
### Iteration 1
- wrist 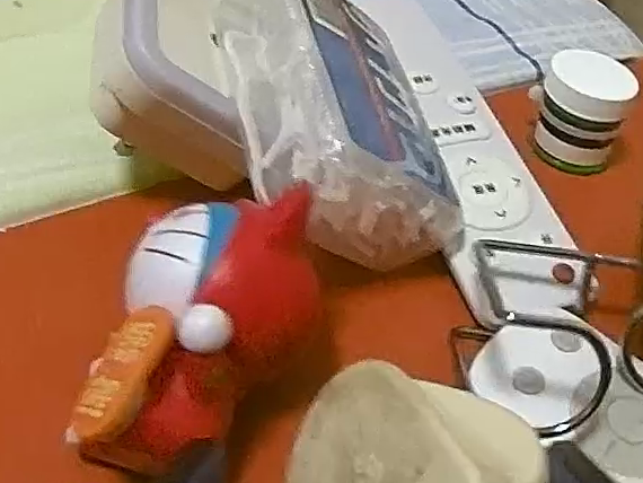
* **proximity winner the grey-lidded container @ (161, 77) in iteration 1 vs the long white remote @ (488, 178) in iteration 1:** the grey-lidded container

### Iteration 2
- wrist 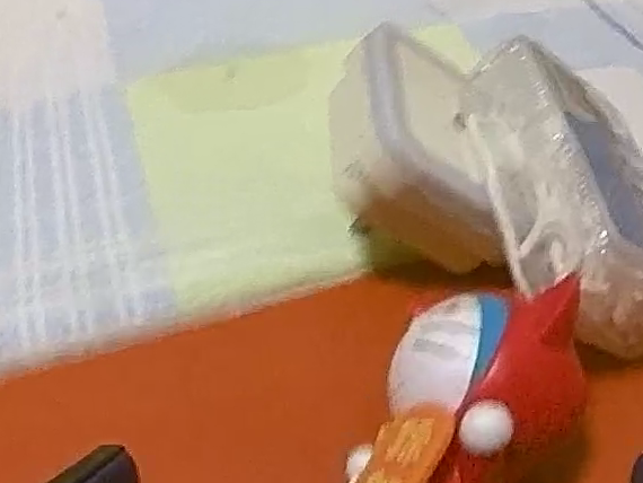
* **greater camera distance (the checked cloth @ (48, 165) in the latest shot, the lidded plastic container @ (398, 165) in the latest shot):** the checked cloth
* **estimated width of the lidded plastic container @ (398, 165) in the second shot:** 3.5 centimeters
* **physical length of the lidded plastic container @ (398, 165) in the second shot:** 7.1 centimeters
